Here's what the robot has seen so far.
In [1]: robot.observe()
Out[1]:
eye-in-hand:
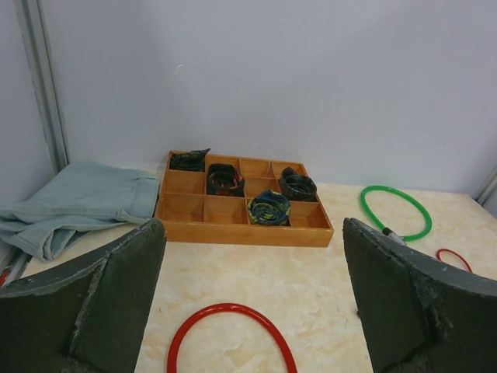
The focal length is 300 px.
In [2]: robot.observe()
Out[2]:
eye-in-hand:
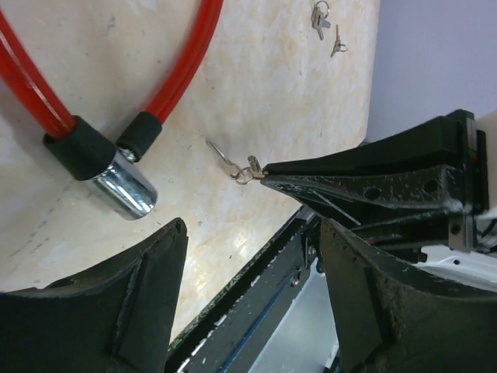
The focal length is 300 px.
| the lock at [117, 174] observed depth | 15 cm |
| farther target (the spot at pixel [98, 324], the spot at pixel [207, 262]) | the spot at pixel [207, 262] |
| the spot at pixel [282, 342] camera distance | 46 cm |
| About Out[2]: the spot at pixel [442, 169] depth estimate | 15 cm |
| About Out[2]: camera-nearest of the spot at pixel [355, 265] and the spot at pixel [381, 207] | the spot at pixel [355, 265] |
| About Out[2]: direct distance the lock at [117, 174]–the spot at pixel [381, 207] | 16 cm |
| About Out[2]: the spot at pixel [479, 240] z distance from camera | 20 cm |
